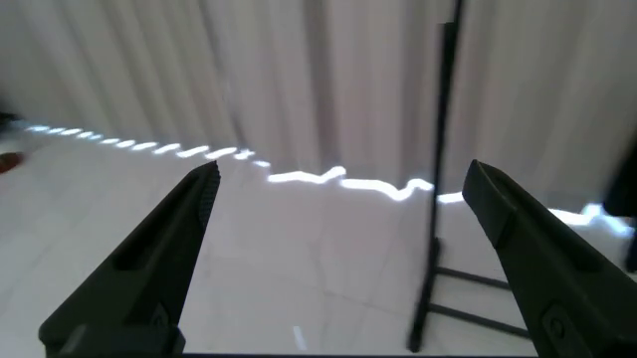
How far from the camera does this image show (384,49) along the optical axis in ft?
3.416

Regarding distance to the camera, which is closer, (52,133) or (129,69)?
(129,69)

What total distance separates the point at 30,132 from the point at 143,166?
51.50 inches

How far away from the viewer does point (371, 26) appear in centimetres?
102.1

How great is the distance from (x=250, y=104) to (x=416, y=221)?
2.724ft

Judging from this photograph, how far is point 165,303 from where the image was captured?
0.470 feet

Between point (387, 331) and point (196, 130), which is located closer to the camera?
point (387, 331)

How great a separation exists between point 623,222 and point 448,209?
1.708 feet

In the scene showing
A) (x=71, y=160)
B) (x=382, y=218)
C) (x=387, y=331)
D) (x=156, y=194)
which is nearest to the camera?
(x=387, y=331)

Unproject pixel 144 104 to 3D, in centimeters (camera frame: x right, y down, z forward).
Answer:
(-93.0, -40.3, 176.4)

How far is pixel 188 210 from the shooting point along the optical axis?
0.582 ft

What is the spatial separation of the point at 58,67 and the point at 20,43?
0.858ft

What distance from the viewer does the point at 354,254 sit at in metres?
1.118

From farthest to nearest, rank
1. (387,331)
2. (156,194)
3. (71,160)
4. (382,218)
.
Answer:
(71,160) → (156,194) → (382,218) → (387,331)

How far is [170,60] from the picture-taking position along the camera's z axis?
153.9 centimetres

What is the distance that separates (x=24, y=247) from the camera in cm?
135.1

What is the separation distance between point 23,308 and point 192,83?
1.103 metres

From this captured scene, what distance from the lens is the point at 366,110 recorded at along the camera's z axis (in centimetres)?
119.2

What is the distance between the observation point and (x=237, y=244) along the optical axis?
122.5 cm

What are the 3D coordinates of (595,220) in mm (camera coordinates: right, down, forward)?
(926, 139, 1054)

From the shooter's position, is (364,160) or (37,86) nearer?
(364,160)

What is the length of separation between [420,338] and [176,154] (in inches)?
58.12

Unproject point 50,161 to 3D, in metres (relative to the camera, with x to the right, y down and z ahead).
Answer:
(-1.589, -0.101, 1.930)
